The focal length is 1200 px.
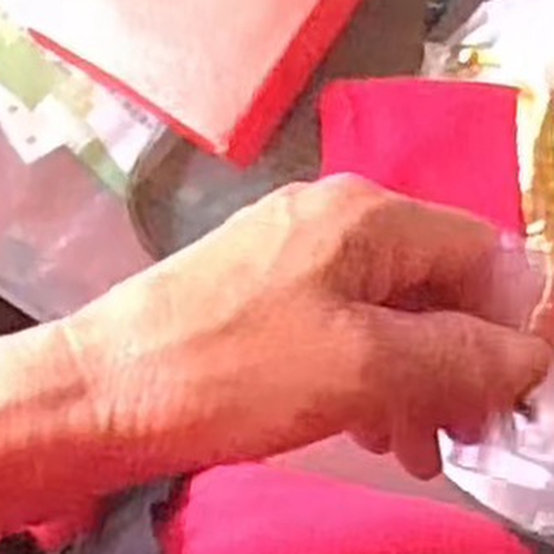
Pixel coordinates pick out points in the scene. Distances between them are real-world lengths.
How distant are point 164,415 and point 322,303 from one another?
0.136 feet

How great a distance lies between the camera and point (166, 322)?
0.260m

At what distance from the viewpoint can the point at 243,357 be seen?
256 millimetres

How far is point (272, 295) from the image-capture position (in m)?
0.261

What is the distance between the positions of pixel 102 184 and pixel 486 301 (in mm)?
177

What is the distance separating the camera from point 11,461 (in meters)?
0.253

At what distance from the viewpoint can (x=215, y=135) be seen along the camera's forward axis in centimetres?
37.5

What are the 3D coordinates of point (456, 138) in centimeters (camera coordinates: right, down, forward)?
(5.5, -4.3, 36.7)

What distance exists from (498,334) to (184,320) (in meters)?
0.078

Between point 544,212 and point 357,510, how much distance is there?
4.44 inches

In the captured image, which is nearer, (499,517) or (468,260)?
(468,260)

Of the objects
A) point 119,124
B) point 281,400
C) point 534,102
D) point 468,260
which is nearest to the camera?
point 281,400

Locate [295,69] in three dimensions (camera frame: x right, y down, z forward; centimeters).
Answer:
(0.6, -6.6, 38.1)

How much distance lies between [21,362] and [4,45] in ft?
0.644

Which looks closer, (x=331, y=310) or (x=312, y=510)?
(x=331, y=310)

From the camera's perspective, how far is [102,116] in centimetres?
42.4

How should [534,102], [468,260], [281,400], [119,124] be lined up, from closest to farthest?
[281,400] < [468,260] < [534,102] < [119,124]

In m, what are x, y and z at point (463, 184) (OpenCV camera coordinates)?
(0.057, -0.028, 0.365)

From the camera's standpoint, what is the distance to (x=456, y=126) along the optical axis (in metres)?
0.367

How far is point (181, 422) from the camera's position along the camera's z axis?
25.6 cm

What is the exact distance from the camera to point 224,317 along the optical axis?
0.844 ft

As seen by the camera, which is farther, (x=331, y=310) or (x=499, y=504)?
(x=499, y=504)

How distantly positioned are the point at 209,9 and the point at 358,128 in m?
0.063
